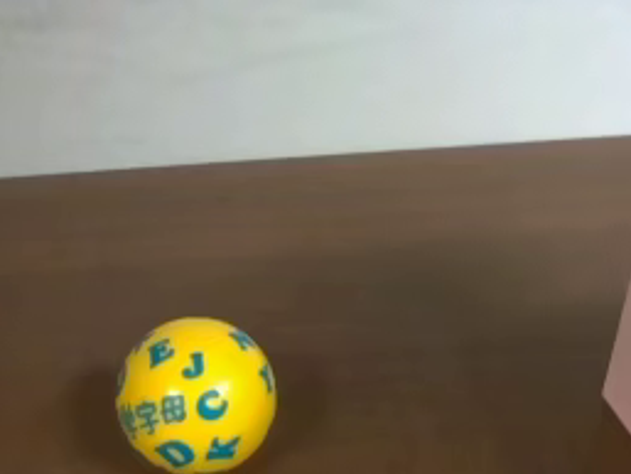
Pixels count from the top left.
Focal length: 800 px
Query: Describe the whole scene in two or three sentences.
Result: A yellow ball printed with teal letters and Chinese characters rests on a brown surface. Behind the brown surface is a plain, pale grey-white area. Part of a pinkish object shows at the right edge.
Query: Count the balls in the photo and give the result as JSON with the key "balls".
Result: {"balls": 1}
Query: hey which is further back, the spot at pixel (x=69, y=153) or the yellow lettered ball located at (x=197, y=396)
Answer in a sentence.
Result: When the spot at pixel (x=69, y=153) and the yellow lettered ball located at (x=197, y=396) are compared by camera distance, the farther is the spot at pixel (x=69, y=153).
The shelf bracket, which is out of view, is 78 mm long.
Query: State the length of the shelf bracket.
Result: 78 mm
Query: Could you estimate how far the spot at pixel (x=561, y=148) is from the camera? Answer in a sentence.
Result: Seen from the camera, the spot at pixel (x=561, y=148) lies at a depth of 653 mm.
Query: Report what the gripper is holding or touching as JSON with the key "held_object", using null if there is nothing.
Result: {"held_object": null}
